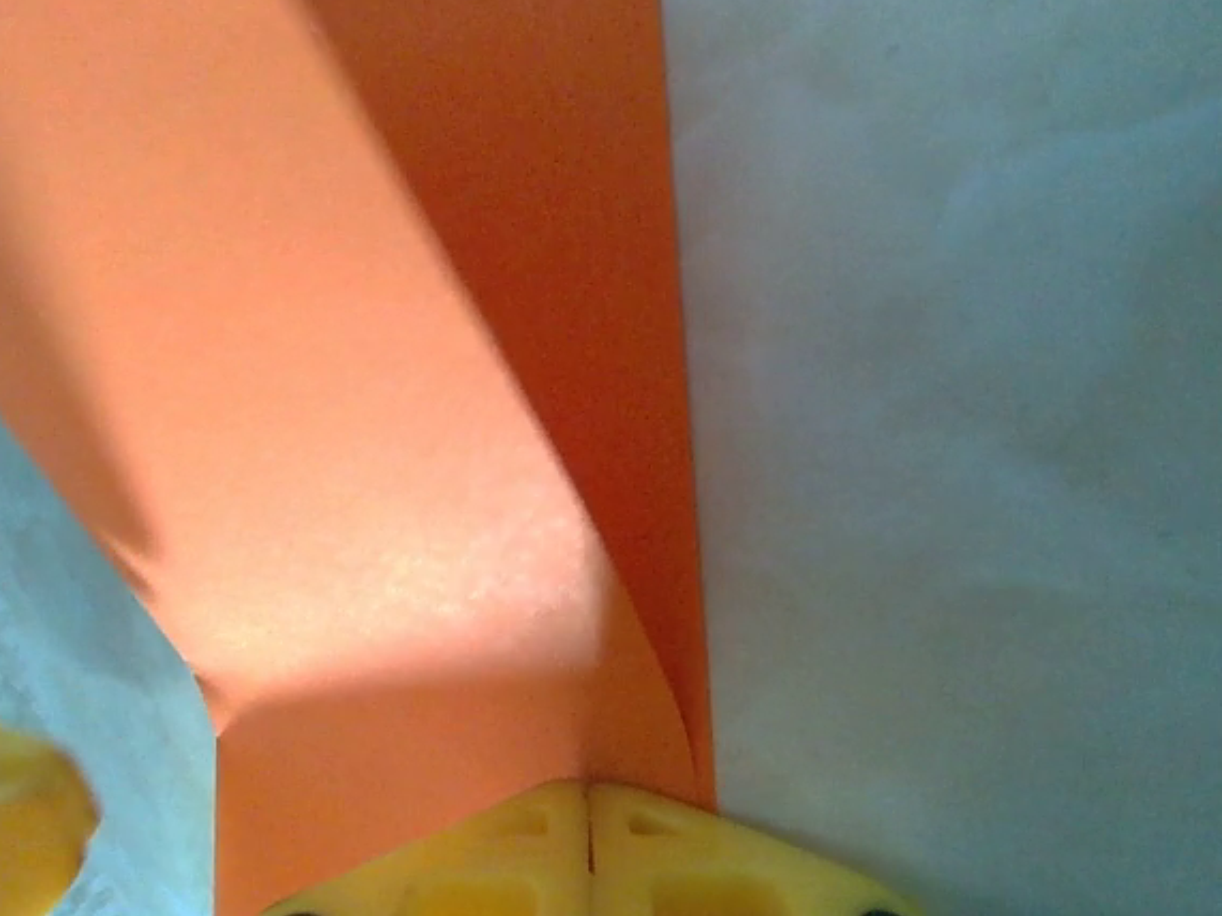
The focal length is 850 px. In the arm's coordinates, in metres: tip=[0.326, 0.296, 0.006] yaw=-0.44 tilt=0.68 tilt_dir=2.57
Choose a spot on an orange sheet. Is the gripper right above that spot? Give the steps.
Orange sheet: pixel (277, 255)
Where the gripper would land: (592, 821)
Offset right in the picture ~ -0.040 m
Offset up in the picture ~ 0.059 m
Picture right, in the arm's axes = (cos(yaw), sin(yaw)) = (cos(-0.44), sin(-0.44)) = (0.905, -0.426)
Picture up, in the arm's axes = (-sin(yaw), cos(yaw)) = (0.426, 0.905)
Move = offset right * picture right + offset up * picture up = -0.040 * (0.905, -0.426) + 0.059 * (0.426, 0.905) = (-0.011, 0.070) m
Target = tip + move = (0.326, 0.296) + (-0.011, 0.070) = (0.315, 0.366) m
Length of the move = sqrt((-0.011)**2 + 0.070**2) = 0.071 m
Lined up (within 0.02 m)? 0.071 >= 0.02, so no
